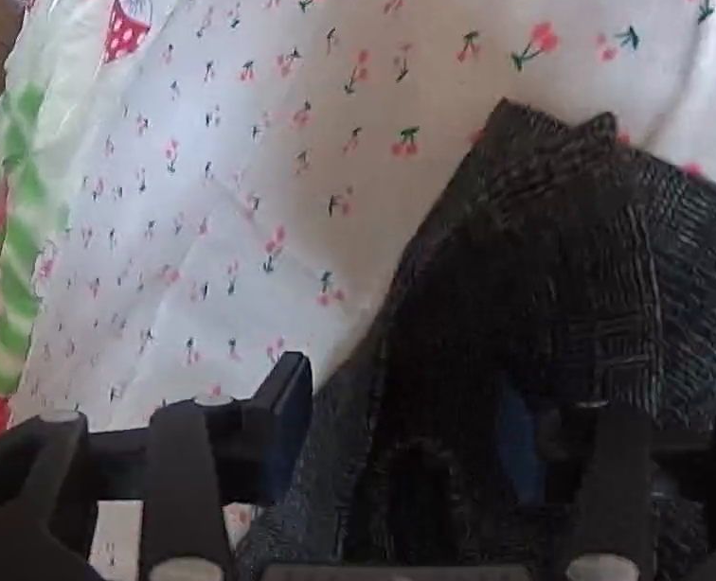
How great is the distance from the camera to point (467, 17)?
8.78 inches

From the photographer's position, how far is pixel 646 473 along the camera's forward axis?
0.075 metres

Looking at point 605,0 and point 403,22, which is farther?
point 403,22

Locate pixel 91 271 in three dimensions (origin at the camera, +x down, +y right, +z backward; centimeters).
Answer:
(-0.9, -17.2, -43.1)

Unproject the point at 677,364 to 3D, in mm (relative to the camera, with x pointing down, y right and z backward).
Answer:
(18, 70, -144)

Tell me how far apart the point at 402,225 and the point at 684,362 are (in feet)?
0.339

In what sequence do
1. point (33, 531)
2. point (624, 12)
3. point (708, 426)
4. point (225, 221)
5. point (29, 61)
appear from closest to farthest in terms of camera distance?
point (33, 531) → point (708, 426) → point (624, 12) → point (225, 221) → point (29, 61)

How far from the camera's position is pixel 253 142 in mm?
313

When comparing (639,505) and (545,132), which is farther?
(545,132)

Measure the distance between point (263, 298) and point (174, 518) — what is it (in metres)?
0.199

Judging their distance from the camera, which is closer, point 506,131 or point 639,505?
point 639,505

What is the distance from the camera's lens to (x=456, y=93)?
0.714 feet

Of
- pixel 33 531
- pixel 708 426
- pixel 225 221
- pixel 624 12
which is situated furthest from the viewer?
pixel 225 221

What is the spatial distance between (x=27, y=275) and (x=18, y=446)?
0.470m

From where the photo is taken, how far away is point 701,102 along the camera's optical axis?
0.511 ft

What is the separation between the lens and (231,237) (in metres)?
0.299

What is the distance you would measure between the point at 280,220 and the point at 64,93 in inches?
15.09

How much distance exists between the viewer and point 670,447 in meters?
0.086

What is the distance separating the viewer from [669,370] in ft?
0.470

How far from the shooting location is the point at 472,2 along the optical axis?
8.77 inches

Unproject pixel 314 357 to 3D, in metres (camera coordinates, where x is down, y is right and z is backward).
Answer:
(0.022, -0.014, -0.234)

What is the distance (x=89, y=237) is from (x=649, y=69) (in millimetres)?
372

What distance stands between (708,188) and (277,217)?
0.170 m
